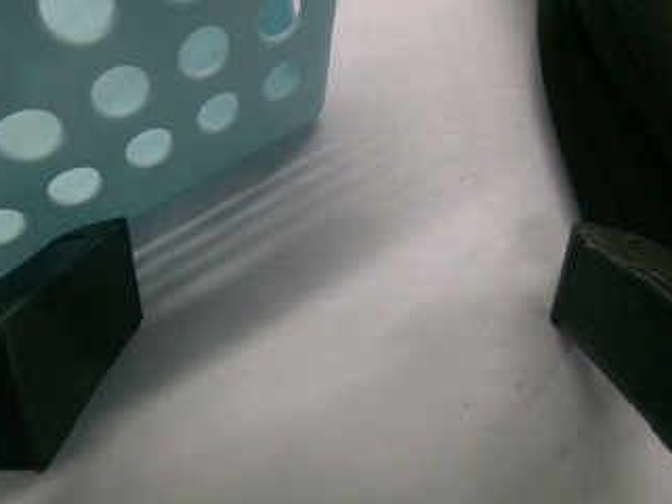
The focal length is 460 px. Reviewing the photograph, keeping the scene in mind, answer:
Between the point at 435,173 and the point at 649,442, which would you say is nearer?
the point at 649,442

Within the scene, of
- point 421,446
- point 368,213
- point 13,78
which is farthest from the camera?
point 368,213

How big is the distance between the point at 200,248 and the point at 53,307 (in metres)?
0.041

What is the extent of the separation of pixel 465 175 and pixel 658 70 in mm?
45

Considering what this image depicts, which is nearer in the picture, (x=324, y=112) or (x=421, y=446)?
(x=421, y=446)

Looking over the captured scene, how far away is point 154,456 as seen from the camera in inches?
3.36

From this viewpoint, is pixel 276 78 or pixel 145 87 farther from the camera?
pixel 276 78

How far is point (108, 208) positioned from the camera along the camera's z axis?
0.092 meters

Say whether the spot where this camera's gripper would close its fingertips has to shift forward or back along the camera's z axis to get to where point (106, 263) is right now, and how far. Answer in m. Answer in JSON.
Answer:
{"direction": "back", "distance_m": 0.030}

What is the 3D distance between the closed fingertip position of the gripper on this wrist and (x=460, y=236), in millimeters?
29

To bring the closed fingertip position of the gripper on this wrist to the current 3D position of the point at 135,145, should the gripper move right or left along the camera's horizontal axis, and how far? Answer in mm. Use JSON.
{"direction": "left", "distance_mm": 38}

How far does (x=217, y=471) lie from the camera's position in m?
0.085

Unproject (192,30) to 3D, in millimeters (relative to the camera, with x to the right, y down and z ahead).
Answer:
(-23, -35, 71)

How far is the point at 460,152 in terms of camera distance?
0.389 ft

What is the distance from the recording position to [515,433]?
0.299 ft

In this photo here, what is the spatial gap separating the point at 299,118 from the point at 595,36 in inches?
2.93

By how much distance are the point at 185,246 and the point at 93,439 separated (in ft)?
0.141

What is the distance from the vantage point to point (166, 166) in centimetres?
9.4

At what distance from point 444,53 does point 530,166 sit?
0.141ft

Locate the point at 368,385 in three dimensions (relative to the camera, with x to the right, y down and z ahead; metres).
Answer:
(0.007, 0.027, 0.093)

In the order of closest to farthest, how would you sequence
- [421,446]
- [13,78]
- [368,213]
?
1. [13,78]
2. [421,446]
3. [368,213]

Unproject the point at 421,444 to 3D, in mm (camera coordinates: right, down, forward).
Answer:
(16, 37, 89)

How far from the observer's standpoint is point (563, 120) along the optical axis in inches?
4.71

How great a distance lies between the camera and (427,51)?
13.3 centimetres

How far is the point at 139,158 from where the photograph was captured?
87 mm

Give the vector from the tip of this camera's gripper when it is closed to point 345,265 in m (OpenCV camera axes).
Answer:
(0.002, 0.008, -0.004)
